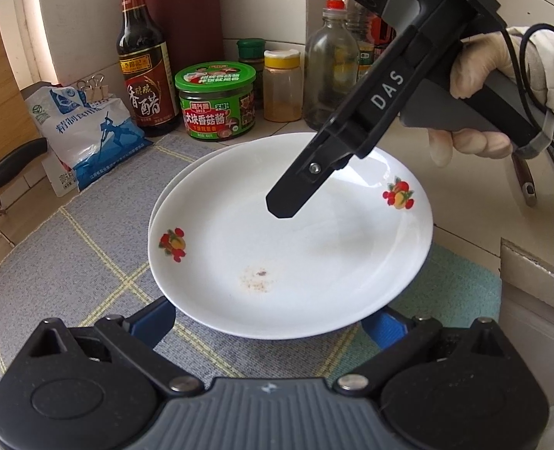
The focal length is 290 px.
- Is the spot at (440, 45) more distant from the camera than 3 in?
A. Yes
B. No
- A
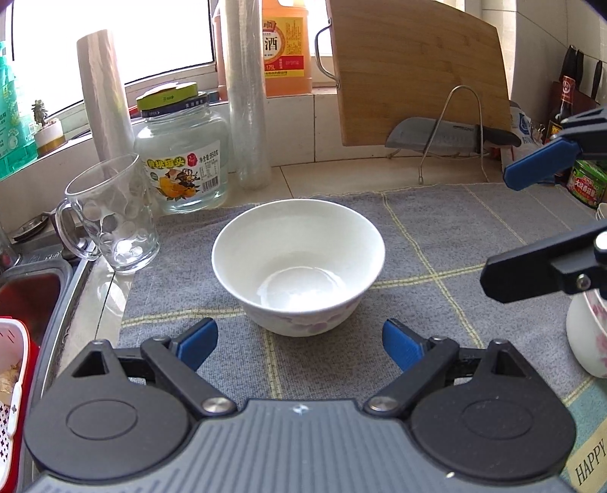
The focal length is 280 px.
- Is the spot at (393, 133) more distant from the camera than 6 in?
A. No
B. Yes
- B
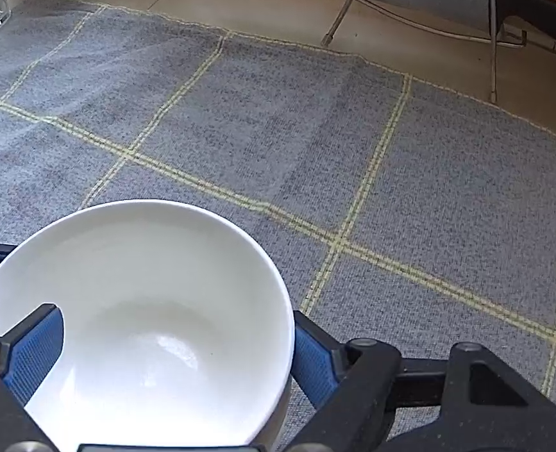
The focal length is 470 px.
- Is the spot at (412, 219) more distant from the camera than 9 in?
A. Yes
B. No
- A
